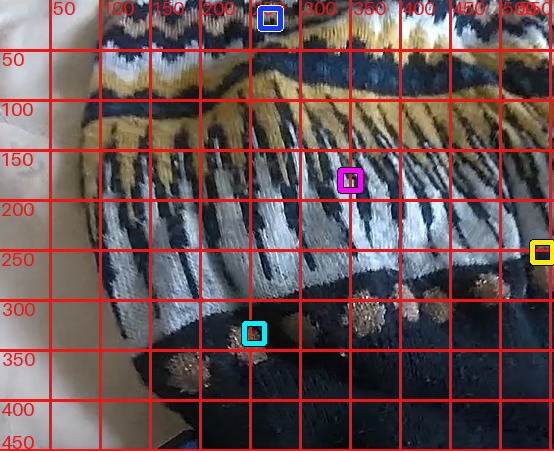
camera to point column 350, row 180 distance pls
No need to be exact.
168 mm
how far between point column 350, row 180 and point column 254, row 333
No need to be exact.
55 mm
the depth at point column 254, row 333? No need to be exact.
143 mm
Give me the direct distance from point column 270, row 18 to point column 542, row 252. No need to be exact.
147 mm
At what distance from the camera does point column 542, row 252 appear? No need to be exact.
169 mm
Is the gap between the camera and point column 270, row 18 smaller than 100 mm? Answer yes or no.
No
